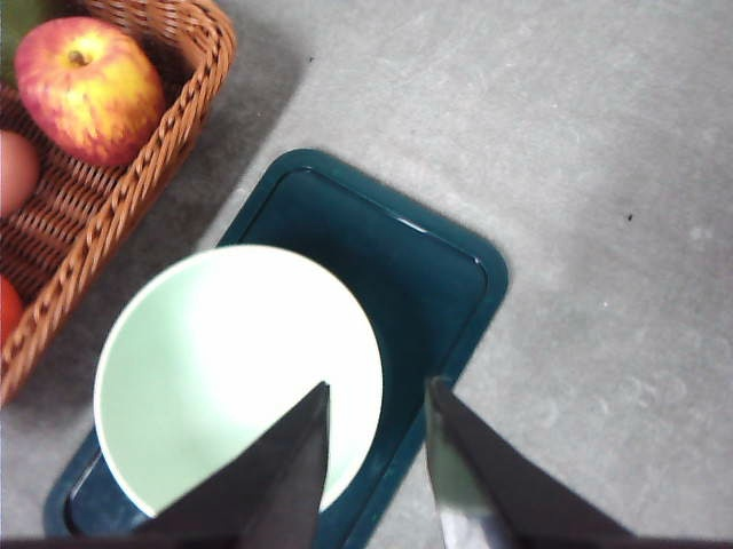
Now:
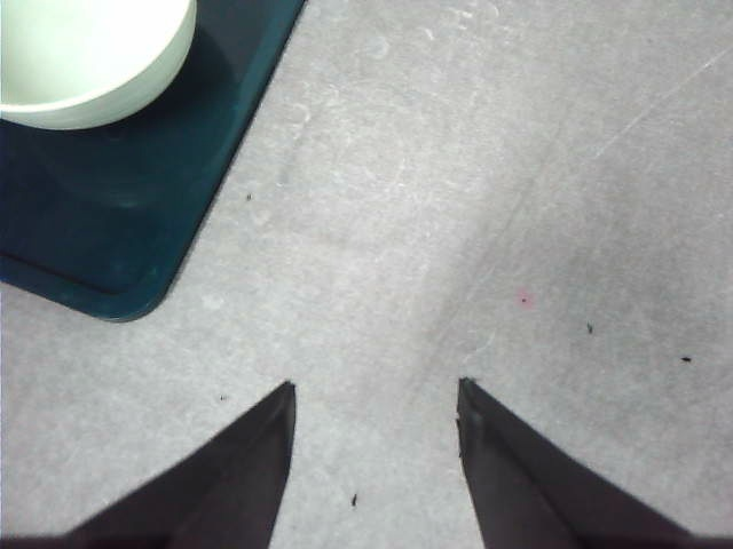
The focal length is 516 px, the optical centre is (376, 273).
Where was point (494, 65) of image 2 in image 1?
[672, 457]
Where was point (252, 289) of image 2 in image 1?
out of view
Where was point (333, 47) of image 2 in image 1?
[498, 407]
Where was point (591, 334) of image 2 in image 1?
out of view
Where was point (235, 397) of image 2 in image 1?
out of view
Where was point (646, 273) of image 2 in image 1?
out of view
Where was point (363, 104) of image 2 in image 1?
hidden
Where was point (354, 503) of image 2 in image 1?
out of view
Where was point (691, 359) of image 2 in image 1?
out of view
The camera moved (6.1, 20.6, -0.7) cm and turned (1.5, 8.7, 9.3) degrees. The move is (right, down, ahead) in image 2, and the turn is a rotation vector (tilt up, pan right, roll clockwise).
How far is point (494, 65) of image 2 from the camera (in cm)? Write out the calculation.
Same point in image 1: (672, 457)
Lens distortion: small
Corrected for the turn = (672, 457) rotated by (-1.5, -8.7, -9.3) degrees = (602, 417)
Shift in y = 417 - 65 = 352 px
Pixels from centre = 417 - 273 = 144 px
Depth = (focal length × move down - pixels from centre × move ahead) / shift = (516 × 20.6 - 144 × (-0.7)) / 352 = (10629.6 - (-100.8)) / 352 = 10730.4 / 352 = 30.5 cm
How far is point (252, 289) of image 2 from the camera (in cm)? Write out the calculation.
Same point in image 1: out of view, so can't triangulate
Depth ≈ 27.0 cm
